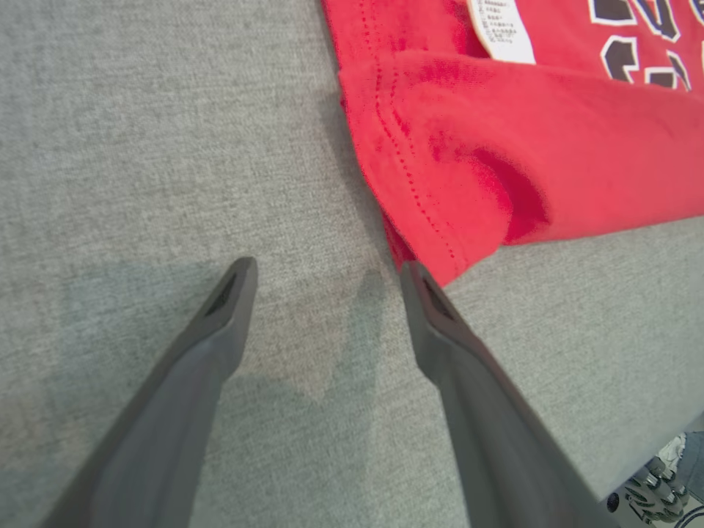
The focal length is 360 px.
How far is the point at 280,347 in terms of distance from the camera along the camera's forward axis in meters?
0.103

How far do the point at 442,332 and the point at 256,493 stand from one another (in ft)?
0.241

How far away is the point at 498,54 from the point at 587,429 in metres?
0.162

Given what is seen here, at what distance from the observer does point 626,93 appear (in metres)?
0.157

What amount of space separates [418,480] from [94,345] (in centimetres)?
11.2

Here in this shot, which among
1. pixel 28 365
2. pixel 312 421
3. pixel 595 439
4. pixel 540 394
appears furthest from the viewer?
pixel 595 439

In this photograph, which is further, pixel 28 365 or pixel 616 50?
pixel 616 50

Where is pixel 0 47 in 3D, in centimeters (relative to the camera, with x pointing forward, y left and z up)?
(7.3, 8.6, 5.4)

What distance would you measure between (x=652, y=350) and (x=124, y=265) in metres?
0.233

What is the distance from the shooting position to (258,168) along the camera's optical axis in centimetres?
10.1

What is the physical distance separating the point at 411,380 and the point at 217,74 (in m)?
0.113

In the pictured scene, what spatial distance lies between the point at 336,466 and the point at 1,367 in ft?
0.312

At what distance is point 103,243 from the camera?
83 millimetres

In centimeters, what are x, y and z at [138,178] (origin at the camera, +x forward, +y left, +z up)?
(8.7, 5.6, 2.2)

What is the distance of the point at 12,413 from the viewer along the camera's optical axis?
75mm

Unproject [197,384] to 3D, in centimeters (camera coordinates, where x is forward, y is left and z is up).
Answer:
(6.7, 3.0, -2.4)

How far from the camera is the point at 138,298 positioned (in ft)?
0.285

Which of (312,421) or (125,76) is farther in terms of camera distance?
(312,421)

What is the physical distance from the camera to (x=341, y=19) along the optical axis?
4.36 inches

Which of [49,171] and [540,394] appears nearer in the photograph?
[49,171]

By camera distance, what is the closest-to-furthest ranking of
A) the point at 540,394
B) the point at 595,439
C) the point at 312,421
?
the point at 312,421 → the point at 540,394 → the point at 595,439

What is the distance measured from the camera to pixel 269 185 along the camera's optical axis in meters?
0.102

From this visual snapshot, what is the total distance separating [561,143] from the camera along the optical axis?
0.449 feet
